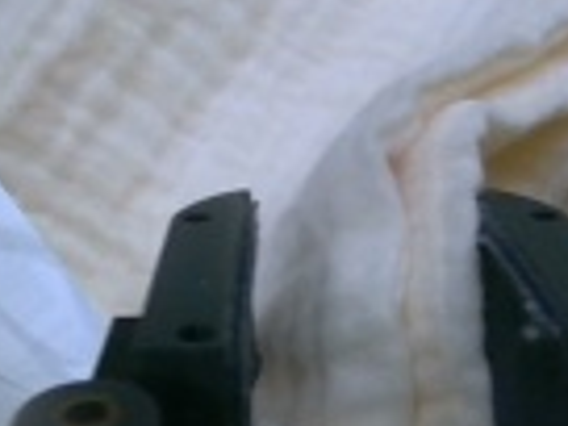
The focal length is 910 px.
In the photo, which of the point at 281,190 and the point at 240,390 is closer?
the point at 240,390

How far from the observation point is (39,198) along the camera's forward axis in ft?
0.416

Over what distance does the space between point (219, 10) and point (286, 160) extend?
0.107 ft

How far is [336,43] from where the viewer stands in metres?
0.151

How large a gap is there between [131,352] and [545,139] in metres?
0.074

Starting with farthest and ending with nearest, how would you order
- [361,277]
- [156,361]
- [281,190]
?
[281,190] → [361,277] → [156,361]

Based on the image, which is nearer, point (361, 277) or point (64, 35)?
point (361, 277)

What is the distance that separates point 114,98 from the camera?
0.137 m

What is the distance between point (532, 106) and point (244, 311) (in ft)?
0.184

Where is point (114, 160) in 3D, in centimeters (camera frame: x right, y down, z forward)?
(-2.5, -0.8, 13.4)

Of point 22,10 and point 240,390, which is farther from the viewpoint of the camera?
point 22,10

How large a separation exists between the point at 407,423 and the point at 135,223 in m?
0.056

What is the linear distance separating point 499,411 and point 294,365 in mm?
22

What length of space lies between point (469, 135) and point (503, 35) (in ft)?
0.078

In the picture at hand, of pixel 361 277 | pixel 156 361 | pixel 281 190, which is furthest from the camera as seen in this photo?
pixel 281 190

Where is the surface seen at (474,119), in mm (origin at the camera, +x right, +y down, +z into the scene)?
(23, -12, 112)

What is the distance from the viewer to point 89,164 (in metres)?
0.132

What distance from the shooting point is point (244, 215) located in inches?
3.71

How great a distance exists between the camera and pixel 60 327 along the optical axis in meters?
0.095

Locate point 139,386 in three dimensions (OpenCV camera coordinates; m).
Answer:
(-0.012, 0.014, 0.073)

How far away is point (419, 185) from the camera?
0.103 meters

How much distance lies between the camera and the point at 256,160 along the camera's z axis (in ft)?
0.447

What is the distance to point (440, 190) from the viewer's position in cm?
10.1
